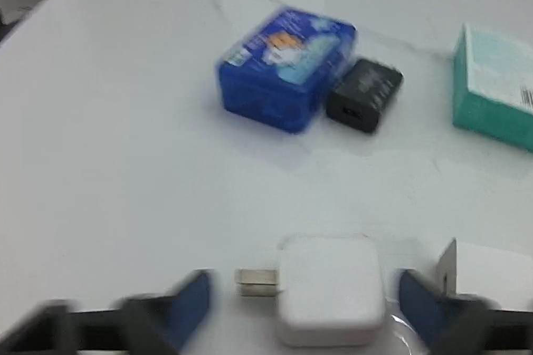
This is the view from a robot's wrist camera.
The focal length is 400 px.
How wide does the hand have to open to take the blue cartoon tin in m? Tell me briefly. roughly 0.067 m
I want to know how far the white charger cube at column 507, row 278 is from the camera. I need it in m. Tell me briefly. 0.150 m.
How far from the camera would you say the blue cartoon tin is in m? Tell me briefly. Its depth is about 0.208 m.
